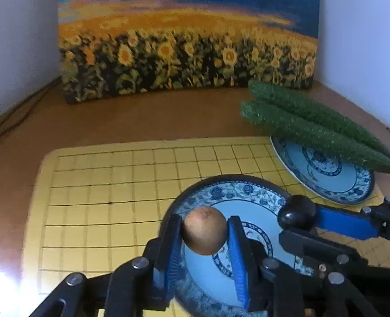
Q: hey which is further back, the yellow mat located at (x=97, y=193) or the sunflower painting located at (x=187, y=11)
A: The sunflower painting.
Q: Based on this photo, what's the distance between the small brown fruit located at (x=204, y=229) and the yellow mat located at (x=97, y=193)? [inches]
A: 5.5 in.
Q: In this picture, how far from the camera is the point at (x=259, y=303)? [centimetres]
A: 6.1 cm.
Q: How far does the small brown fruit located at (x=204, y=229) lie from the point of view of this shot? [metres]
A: 0.105 m.
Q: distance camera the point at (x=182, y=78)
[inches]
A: 13.3 in.
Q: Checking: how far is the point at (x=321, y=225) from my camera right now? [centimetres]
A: 13.2 cm.
